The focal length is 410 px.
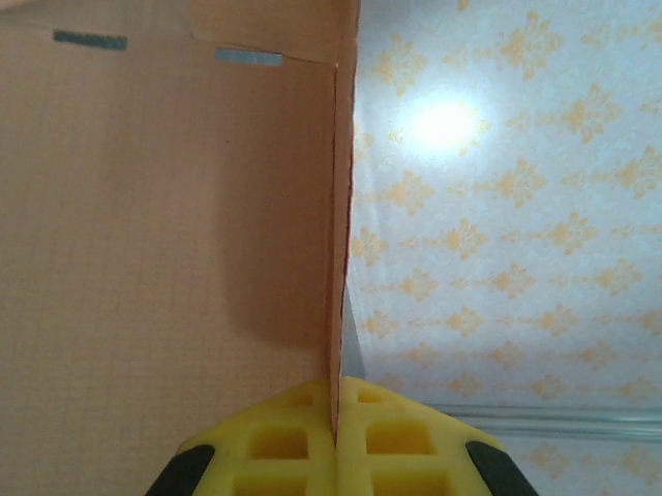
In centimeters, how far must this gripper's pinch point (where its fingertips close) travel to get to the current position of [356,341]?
54.1

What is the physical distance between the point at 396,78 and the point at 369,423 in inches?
15.78

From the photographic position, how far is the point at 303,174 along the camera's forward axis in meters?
0.133

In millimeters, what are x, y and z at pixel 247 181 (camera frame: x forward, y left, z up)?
(130, 28, 20)

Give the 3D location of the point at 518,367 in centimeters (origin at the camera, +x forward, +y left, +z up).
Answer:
(62.0, -28.3, -18.9)

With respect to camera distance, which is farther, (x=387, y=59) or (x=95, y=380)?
(x=387, y=59)

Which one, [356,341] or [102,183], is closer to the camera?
[102,183]

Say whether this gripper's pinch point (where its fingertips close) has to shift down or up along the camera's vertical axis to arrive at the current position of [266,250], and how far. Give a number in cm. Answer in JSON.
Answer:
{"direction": "up", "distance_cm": 3.3}

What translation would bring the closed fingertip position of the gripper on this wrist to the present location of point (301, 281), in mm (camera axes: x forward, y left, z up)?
(32, 11, 24)

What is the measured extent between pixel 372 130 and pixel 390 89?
4.8 centimetres

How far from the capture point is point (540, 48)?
378mm

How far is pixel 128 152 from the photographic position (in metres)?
0.131

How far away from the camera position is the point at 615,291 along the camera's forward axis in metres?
0.516

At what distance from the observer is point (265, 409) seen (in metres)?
0.075

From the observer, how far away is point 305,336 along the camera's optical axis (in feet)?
0.397

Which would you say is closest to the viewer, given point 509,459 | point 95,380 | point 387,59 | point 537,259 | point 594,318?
point 509,459

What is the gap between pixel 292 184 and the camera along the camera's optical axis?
0.432ft

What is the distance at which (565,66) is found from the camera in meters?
0.383

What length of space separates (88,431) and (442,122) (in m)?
0.411

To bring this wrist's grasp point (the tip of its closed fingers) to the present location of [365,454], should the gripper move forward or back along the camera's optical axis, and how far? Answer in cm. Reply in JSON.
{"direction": "back", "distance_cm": 3.2}

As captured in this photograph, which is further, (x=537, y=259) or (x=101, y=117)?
(x=537, y=259)

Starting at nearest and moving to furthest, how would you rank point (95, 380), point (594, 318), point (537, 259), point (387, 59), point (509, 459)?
point (509, 459) < point (95, 380) < point (387, 59) < point (537, 259) < point (594, 318)

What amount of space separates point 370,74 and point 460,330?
0.381m

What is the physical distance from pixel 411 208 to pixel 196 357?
0.407 meters

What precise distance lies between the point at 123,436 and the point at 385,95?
39.3 cm

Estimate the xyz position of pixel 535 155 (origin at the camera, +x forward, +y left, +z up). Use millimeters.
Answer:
(435, -217, 97)

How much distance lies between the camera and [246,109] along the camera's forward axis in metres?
0.136
